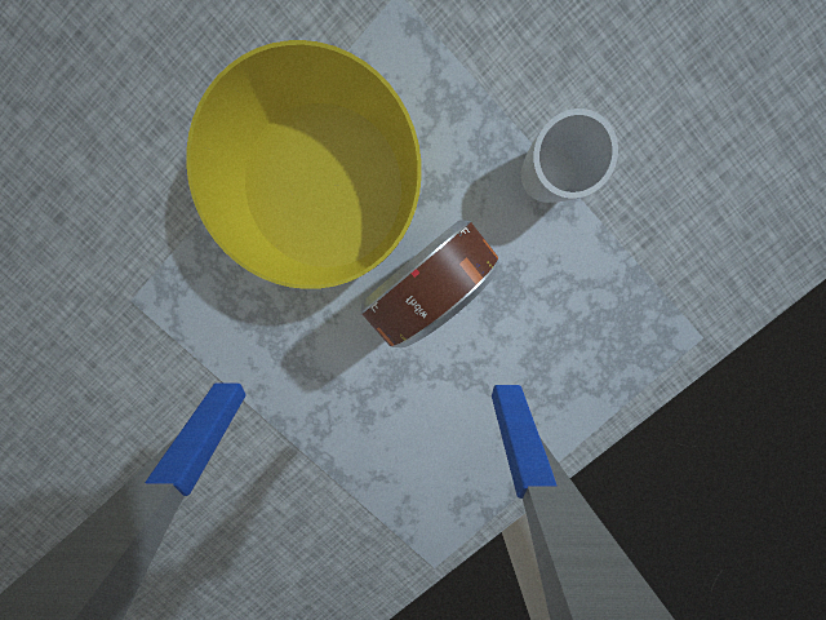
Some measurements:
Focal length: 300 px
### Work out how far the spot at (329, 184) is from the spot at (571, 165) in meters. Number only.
0.17

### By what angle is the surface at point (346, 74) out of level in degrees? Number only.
78

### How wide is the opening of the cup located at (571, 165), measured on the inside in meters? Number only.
0.04

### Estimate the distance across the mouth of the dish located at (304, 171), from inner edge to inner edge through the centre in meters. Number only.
0.13

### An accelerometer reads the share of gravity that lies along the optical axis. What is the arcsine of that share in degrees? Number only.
82

